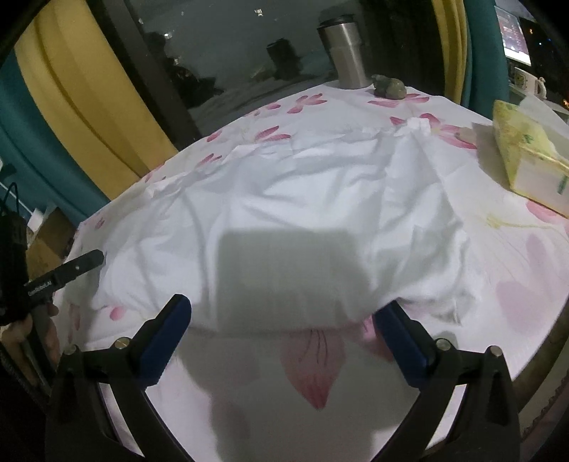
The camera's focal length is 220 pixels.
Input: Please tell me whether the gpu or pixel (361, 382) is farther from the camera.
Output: gpu not found
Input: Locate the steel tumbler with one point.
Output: (346, 53)
